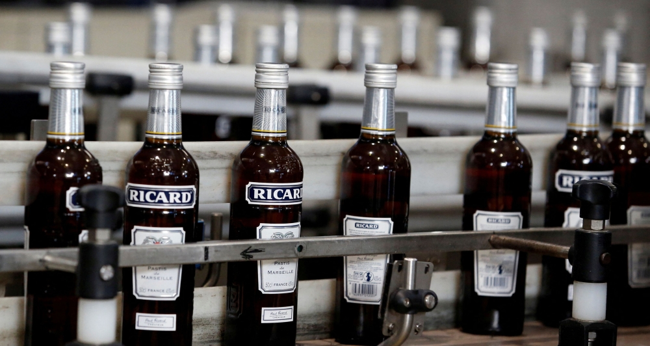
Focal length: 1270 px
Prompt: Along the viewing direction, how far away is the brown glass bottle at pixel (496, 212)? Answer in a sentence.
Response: The brown glass bottle at pixel (496, 212) appears at a camera distance of 1.386 metres.

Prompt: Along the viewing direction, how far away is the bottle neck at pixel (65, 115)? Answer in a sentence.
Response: The bottle neck at pixel (65, 115) appears at a camera distance of 1.200 metres.

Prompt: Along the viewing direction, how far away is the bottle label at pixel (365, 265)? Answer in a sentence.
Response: The bottle label at pixel (365, 265) appears at a camera distance of 1.332 metres.

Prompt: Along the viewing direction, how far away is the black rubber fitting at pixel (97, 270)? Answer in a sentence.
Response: The black rubber fitting at pixel (97, 270) appears at a camera distance of 1.099 metres.

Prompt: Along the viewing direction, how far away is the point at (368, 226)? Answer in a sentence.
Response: The point at (368, 226) appears at a camera distance of 1.322 metres.

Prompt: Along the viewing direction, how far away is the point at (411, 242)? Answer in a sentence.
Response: The point at (411, 242) appears at a camera distance of 1.275 metres.

